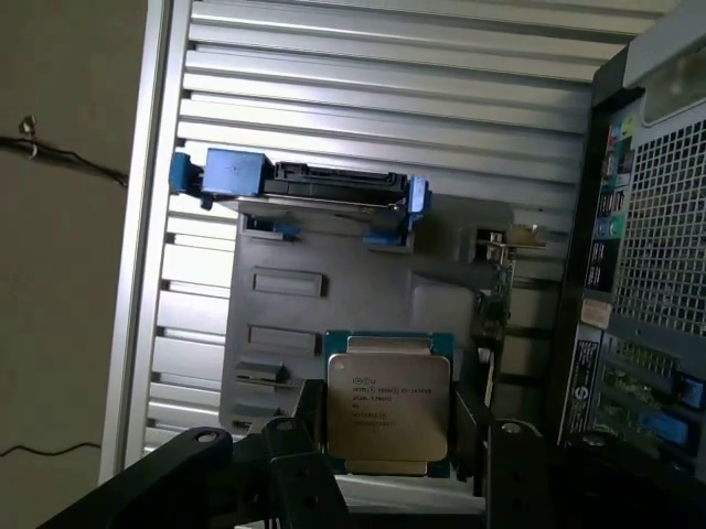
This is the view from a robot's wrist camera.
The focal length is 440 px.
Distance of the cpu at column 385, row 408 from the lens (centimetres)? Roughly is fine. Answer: 13 centimetres or so.
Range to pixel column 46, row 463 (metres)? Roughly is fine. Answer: It's about 1.23 metres away.
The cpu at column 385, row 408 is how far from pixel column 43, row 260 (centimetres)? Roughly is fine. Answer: My estimate is 140 centimetres.
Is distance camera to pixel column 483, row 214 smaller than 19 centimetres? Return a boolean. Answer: false
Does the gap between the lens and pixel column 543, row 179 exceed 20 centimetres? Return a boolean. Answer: true
